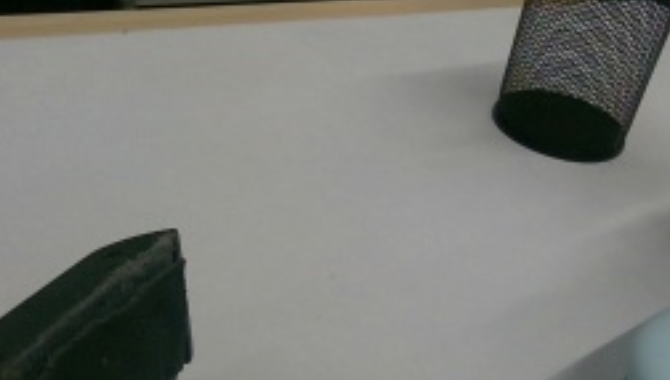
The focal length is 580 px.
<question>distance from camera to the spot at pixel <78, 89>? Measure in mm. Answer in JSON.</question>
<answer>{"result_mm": 327}</answer>
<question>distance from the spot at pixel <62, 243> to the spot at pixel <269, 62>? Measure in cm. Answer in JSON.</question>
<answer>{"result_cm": 19.1}</answer>
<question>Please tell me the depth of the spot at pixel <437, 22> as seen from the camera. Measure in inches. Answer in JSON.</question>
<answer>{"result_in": 19.2}</answer>
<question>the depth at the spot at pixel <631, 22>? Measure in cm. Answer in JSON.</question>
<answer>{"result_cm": 27.0}</answer>
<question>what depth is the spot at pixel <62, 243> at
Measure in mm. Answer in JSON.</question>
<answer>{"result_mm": 229}</answer>
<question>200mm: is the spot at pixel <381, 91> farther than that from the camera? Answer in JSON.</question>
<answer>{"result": true}</answer>
